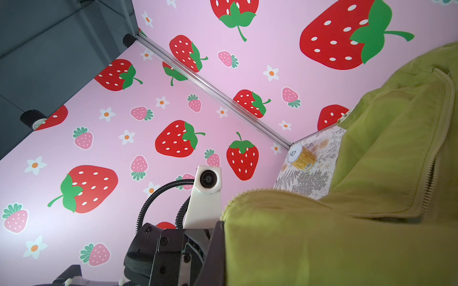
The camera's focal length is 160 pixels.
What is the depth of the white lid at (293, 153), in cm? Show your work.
Actual span ~ 7.2 cm
Edge pixels: (288, 162), (299, 144)
Apparent span = sqrt((299 - 288)**2 + (162 - 144)**2) = 21 px
Depth = focal length * actual span / apparent span = 160 * 7.2 / 21 = 54.9 cm
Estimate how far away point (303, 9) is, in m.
0.40
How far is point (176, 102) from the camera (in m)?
0.80
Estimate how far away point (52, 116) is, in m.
0.65
